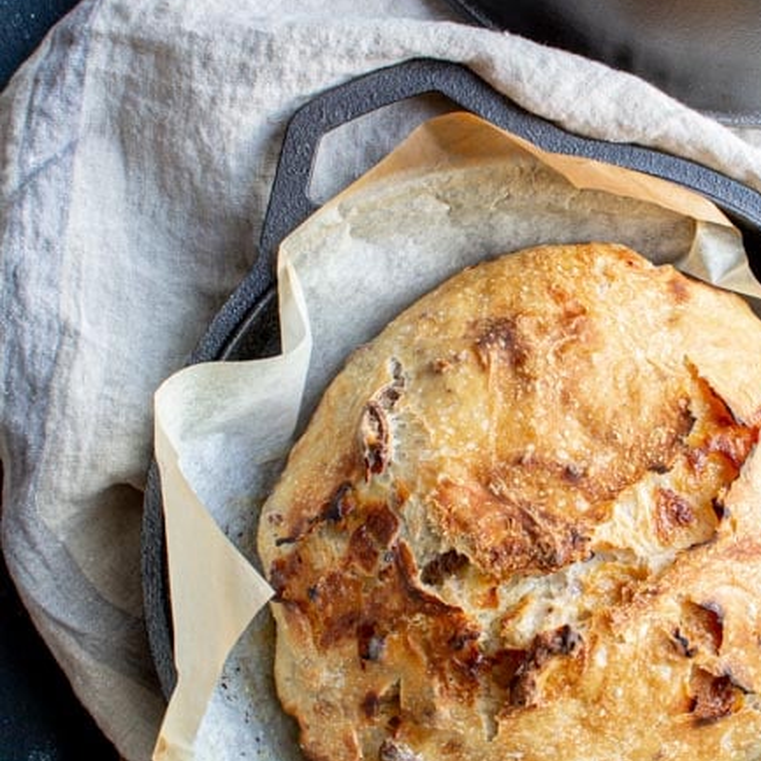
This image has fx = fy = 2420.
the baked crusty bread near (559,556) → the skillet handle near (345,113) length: 16.4 cm
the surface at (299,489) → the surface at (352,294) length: 7.3 cm
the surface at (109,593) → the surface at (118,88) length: 17.5 cm
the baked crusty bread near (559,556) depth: 75.9 cm
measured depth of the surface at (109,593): 84.1 cm
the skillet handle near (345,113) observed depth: 79.4 cm
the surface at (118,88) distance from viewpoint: 83.4 cm
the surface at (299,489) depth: 78.4 cm
